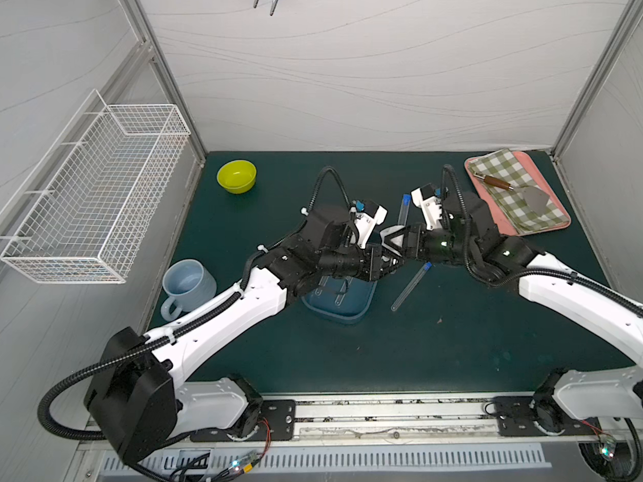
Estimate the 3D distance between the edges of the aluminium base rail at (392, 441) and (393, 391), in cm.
8.6
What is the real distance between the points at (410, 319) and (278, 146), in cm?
69.7
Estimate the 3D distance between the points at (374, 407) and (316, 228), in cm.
44.1
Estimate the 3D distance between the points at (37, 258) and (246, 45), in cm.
65.0
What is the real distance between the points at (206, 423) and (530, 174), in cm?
104.3
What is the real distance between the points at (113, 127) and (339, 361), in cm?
69.4
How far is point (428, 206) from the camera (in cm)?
72.0
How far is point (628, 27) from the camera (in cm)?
92.2
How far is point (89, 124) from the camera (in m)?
0.731
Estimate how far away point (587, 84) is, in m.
1.072
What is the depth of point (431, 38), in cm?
97.2
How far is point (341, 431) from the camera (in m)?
0.741
